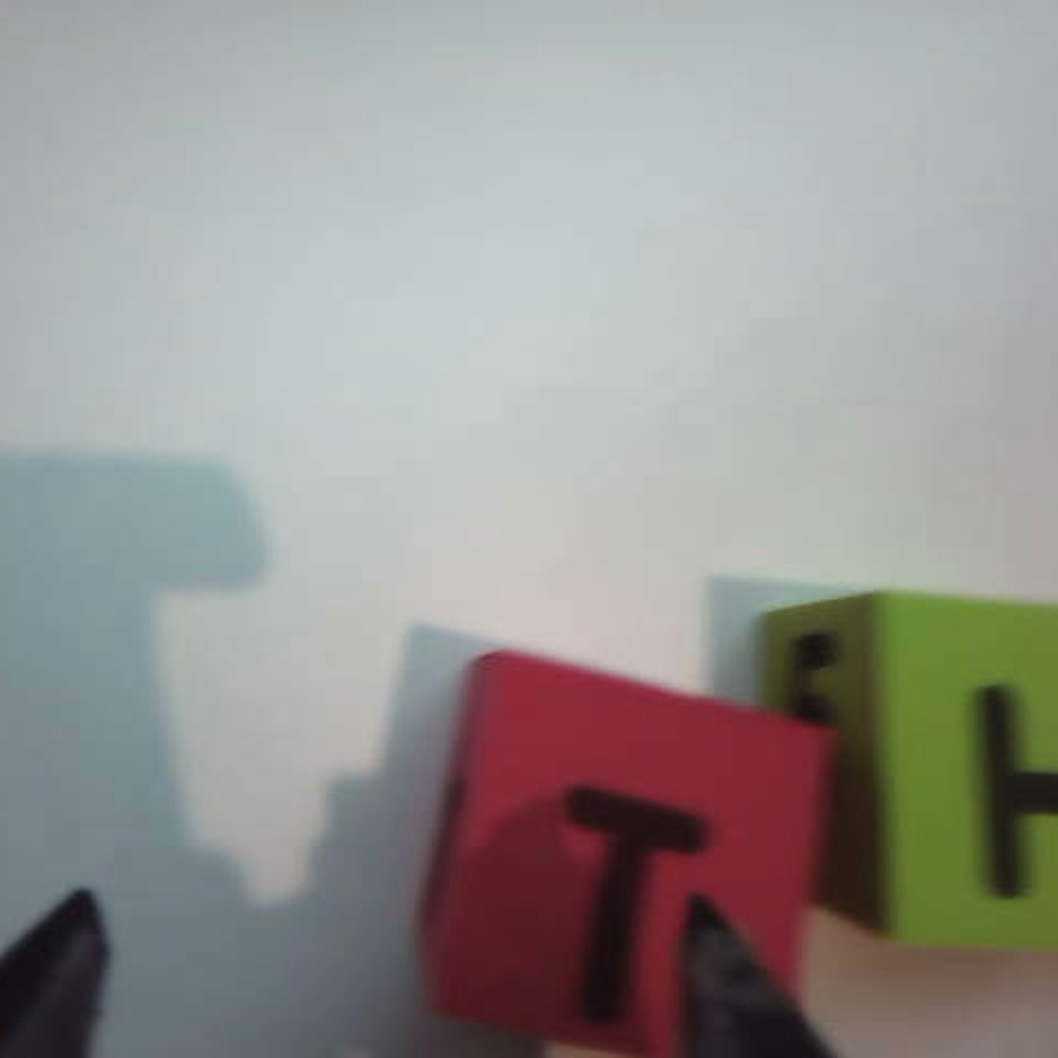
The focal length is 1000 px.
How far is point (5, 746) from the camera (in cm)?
18.1
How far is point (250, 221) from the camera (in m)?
0.20
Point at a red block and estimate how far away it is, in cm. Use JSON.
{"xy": [607, 799], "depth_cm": 14.1}
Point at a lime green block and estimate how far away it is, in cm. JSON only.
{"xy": [1003, 792], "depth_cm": 14.6}
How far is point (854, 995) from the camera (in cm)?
18.8
